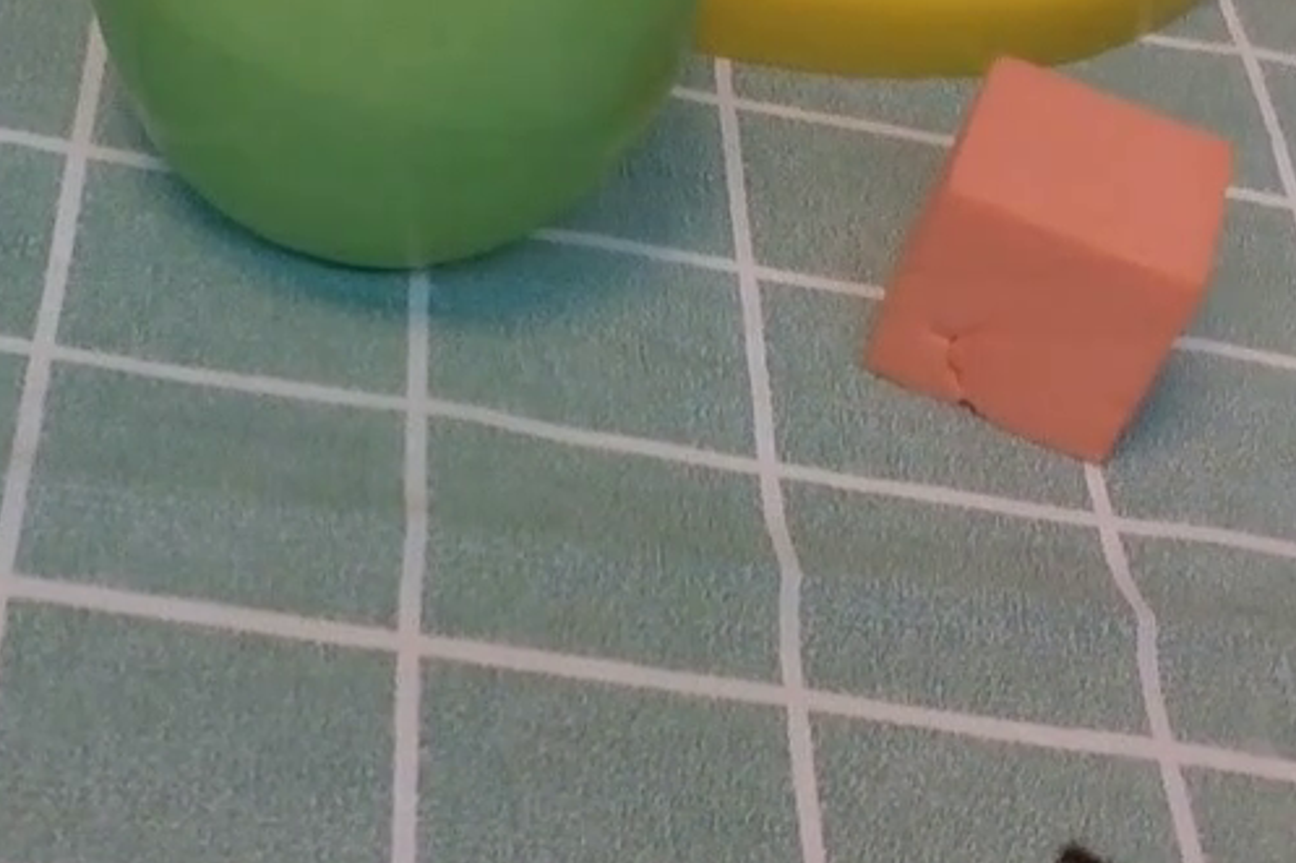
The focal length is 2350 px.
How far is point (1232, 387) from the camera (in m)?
0.349
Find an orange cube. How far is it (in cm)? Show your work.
Pixel: (1067, 235)
Edge pixels: (989, 420), (1126, 102)
Apparent size = √((1126 - 989)² + (420 - 102)²) = 346 px
True size ≈ 4.8 cm
Depth = focal length × true size / apparent size = 2350 × 4.8 / 346 = 32.6 cm
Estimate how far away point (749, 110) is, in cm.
36.7
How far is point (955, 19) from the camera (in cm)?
37.7
